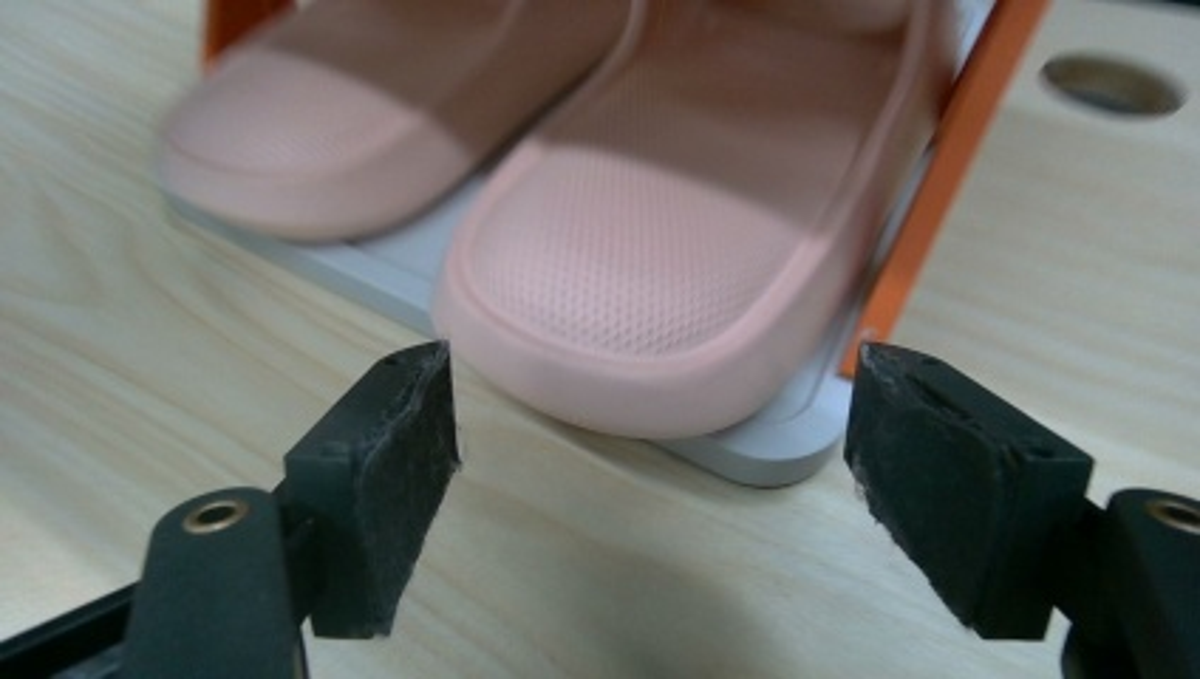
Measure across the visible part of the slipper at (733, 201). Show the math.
Actual size ≈ 9.2 cm
Edges: (574, 97), (858, 282)
Apparent size = √((858 - 574)² + (282 - 97)²) = 339 px
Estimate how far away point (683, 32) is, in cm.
19.6
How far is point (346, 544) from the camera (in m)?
0.066
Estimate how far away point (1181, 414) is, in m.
0.153
